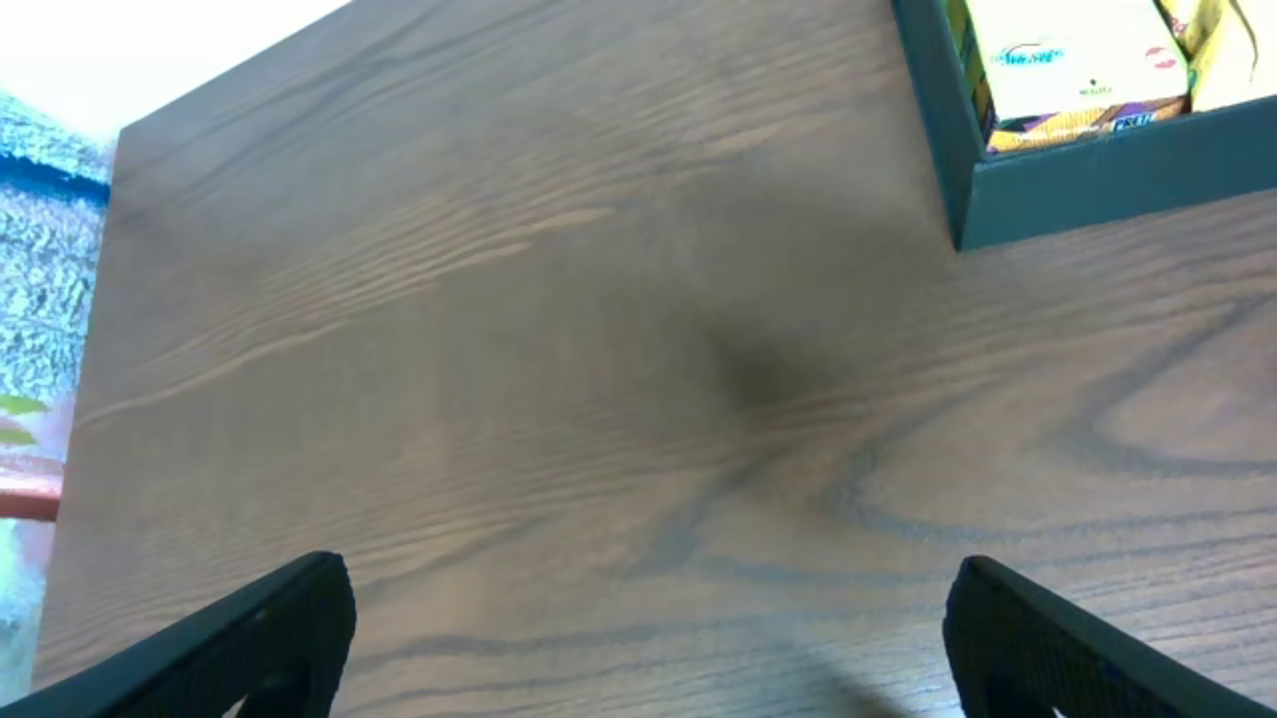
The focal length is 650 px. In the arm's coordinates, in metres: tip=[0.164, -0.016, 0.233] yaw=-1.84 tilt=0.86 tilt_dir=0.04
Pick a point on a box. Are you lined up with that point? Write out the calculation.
Box: at (1186, 160)
Going straight down, the gripper lands at: (808, 597)
Gap right in the image ≈ 0.178 m
Gap up in the image ≈ 0.180 m
Image right, in the arm's axes = (cos(yaw), sin(yaw)) = (cos(-1.84), sin(-1.84)) = (-0.266, -0.964)
Image up, in the arm's axes = (-sin(yaw), cos(yaw)) = (0.964, -0.266)
Move = gap right × image right + gap up × image up = 0.178 × (-0.266, -0.964) + 0.180 × (0.964, -0.266) = (0.126, -0.219) m
Goal = tip + move = (0.164, -0.016) + (0.126, -0.219) = (0.290, -0.235) m
Distance to move = √(0.126² + (-0.219)²) = 0.253 m
Lined up (within 0.02 m)? 0.253 ≥ 0.02, so no
